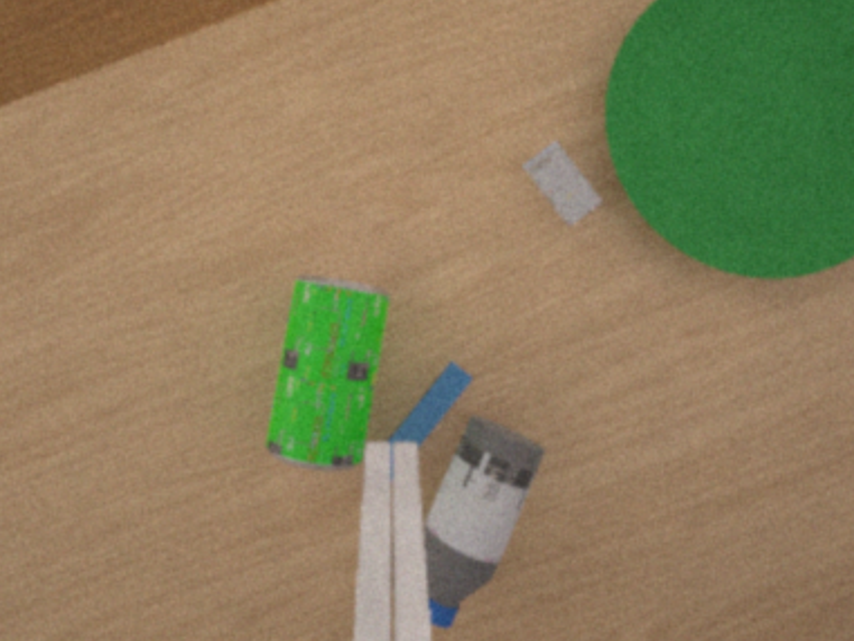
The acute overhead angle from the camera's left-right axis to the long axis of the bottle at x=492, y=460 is 66°.
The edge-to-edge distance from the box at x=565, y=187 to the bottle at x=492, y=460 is 154 millimeters.
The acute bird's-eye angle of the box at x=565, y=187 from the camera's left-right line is 54°.
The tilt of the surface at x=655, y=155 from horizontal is 1°.
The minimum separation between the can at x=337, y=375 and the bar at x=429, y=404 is 14 millimeters.
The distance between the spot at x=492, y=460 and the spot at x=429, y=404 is 64 millimeters.
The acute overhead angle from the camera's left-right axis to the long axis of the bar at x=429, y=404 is 51°.
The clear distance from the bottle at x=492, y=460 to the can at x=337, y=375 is 58 millimeters.
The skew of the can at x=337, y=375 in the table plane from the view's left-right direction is 80°.
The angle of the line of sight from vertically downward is 4°.
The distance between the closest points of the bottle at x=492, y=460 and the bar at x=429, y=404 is 15 millimeters.
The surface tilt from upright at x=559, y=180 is 90°.
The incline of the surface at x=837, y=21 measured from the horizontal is 21°.
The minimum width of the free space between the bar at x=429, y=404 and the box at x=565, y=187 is 132 millimeters.
